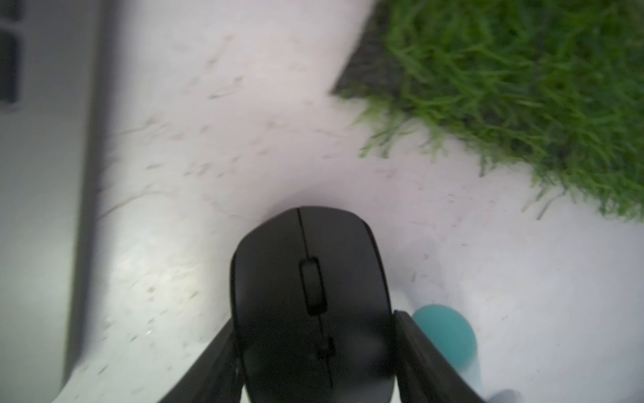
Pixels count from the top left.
gripper line to the black mouse seen at (306, 265), vertical (wrist cam): 3.5 centimetres up.
TCP lateral offset to the black mouse seen at (306, 265): 0.4 centimetres to the left.
